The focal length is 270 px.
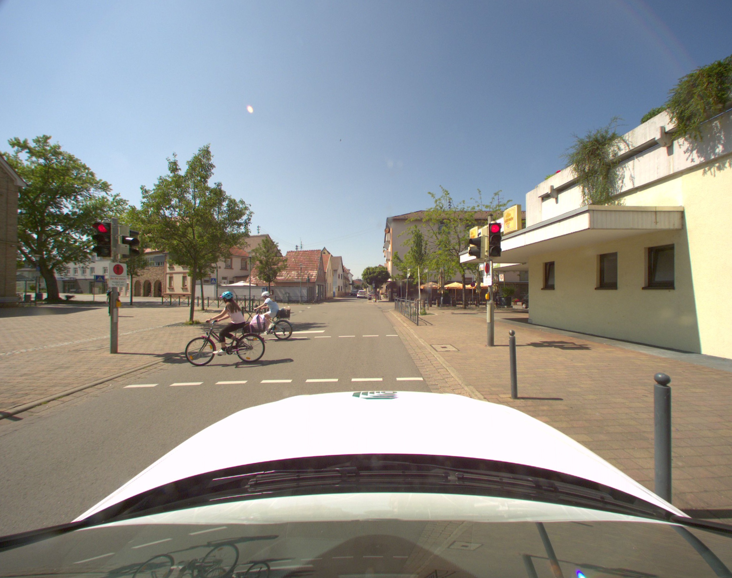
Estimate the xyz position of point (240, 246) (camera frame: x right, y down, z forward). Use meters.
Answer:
(-6.32, -1.95, 13.27)

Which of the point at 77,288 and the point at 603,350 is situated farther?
the point at 77,288

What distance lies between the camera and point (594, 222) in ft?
19.3

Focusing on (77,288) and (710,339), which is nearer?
(710,339)

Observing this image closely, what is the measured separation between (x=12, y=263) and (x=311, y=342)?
3012cm

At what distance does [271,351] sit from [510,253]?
9.05 m

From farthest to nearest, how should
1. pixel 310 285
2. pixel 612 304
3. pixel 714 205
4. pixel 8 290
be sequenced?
pixel 310 285
pixel 8 290
pixel 612 304
pixel 714 205

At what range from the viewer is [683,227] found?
5.91m

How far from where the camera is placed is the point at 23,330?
9993mm

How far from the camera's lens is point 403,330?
9.84 meters

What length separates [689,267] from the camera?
5.78m

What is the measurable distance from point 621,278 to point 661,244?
1.19 meters

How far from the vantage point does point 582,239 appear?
753 cm

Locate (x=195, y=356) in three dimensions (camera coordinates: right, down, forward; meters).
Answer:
(-3.67, 1.42, 5.73)

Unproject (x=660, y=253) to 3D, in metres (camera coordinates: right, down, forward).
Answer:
(6.94, -0.79, 6.56)

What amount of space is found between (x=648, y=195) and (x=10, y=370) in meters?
14.1

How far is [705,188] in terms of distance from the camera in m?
5.50

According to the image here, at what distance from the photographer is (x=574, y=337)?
743 centimetres

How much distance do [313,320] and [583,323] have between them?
37.1 feet

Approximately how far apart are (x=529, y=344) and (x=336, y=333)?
19.0ft

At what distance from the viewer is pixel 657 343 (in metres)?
6.40

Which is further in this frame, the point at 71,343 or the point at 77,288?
the point at 77,288

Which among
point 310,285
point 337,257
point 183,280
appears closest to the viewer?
point 310,285
